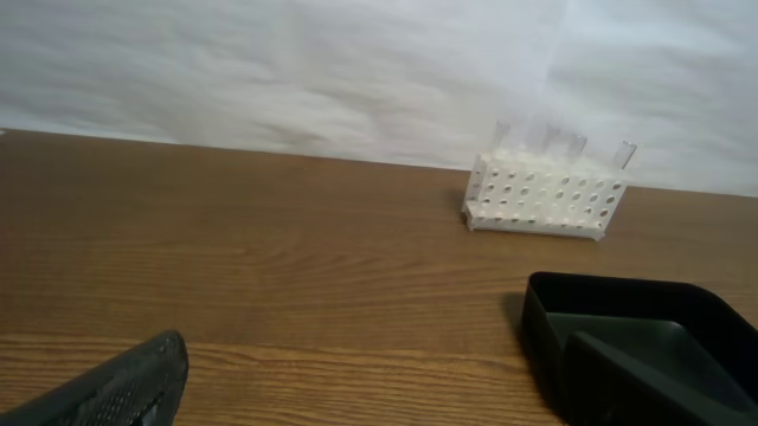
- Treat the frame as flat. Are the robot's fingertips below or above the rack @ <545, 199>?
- The robot's fingertips appear below the rack @ <545, 199> in the frame.
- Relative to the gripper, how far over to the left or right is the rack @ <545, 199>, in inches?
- Best guess: 7.6 in to the right.
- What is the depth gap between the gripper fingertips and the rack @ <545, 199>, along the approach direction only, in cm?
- 37.7 cm or so.
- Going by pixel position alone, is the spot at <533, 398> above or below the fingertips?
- The spot at <533, 398> appears below the fingertips in the picture.
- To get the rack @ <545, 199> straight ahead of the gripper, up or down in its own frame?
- Shift down.
